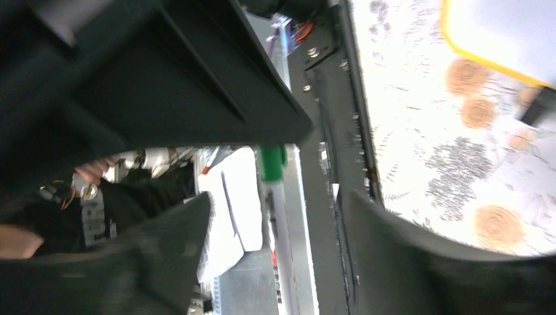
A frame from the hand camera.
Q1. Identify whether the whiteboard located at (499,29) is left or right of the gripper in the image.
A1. Right

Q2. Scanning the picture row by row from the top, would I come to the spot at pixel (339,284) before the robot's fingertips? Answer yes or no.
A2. No

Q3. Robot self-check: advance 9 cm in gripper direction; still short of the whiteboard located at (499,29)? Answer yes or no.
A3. Yes

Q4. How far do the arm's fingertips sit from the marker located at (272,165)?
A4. 1.0 in

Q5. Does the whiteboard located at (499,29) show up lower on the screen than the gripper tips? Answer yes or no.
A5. No

